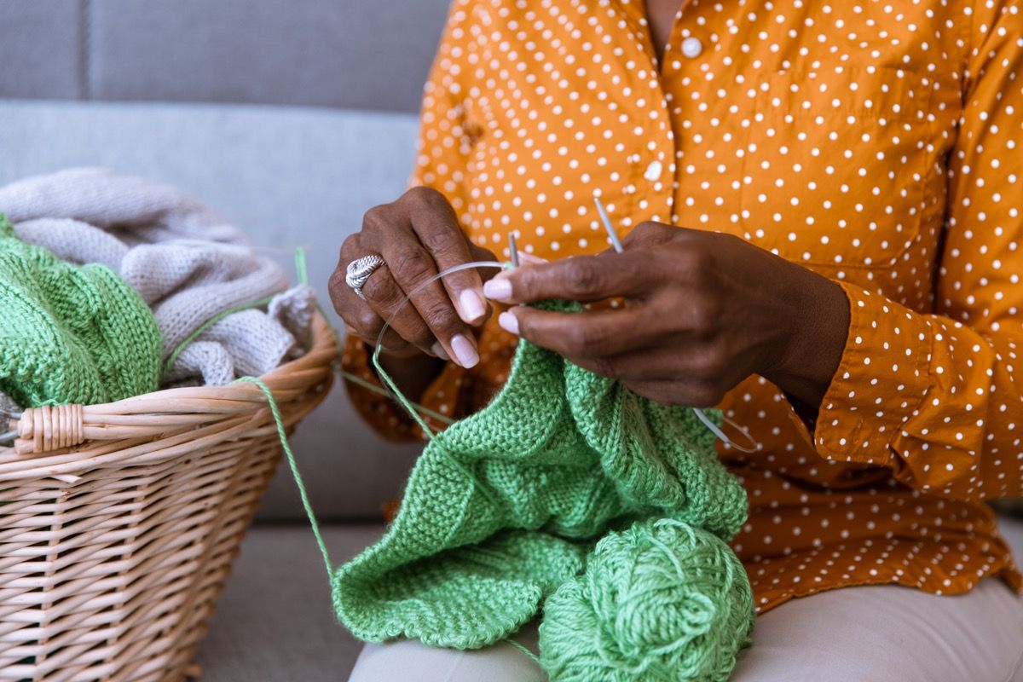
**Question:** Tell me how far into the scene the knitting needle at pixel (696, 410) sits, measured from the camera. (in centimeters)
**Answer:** 67.2

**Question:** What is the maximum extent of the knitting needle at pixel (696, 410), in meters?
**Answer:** 0.141

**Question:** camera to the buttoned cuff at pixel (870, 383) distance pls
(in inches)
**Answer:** 26.3

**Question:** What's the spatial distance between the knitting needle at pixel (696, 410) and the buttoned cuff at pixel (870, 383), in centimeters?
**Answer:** 8.5

